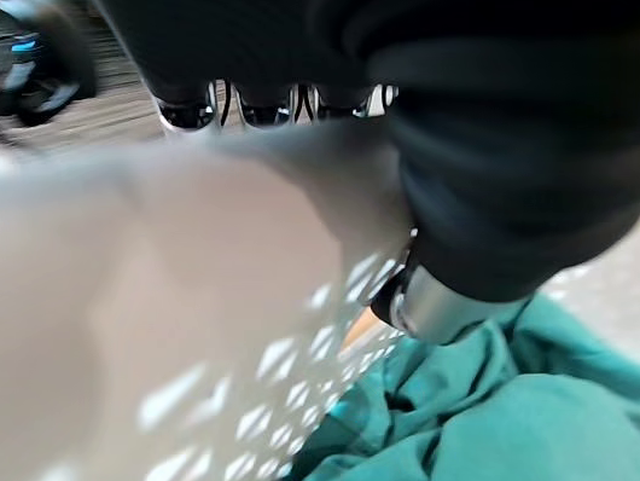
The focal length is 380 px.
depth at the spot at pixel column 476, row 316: 0.086m
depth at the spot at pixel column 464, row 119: 0.050m
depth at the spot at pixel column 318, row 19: 0.052m
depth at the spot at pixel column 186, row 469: 0.067m
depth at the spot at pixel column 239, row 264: 0.062m
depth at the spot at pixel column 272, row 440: 0.097m
